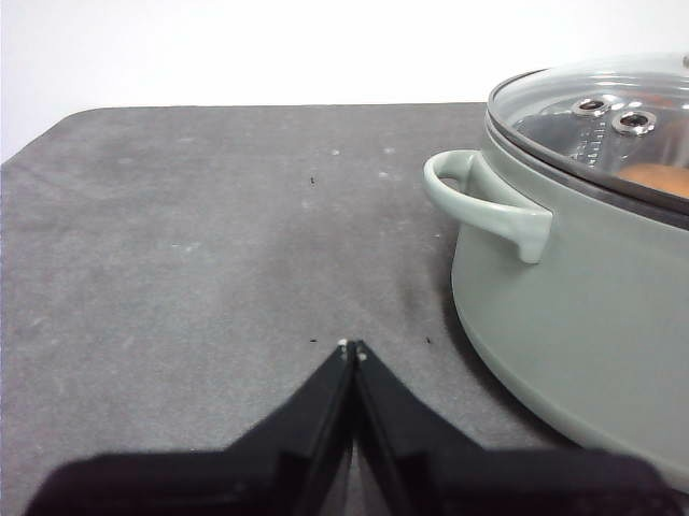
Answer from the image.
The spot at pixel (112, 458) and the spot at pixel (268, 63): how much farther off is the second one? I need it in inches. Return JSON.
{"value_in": 25.8}

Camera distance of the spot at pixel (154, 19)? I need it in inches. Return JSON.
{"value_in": 26.5}

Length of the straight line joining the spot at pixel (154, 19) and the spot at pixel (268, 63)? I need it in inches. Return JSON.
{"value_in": 6.3}

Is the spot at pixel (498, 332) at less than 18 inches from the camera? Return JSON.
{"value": true}

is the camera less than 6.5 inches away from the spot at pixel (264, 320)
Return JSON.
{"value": false}

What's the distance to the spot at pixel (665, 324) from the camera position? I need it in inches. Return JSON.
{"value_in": 6.9}

